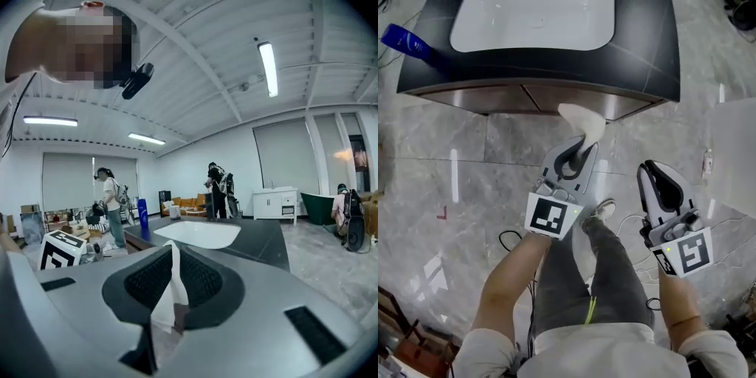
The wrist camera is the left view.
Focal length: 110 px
Please report how much more distance separates the camera from the point at (x=259, y=126) than from the point at (x=193, y=105). Roughly is fine.
0.5 m
Please report how much more distance separates the camera from the point at (x=171, y=121) than from the point at (x=265, y=218). Roughly is fine.
0.4 m
What distance separates the point at (x=232, y=204) from the camera? Roughly is fine.
2.2 m
How far is the point at (x=241, y=96) from where the picture was taken? Roughly is fine.
2.0 m
Depth reading at the point at (x=225, y=202)? Roughly is fine.
2.2 m
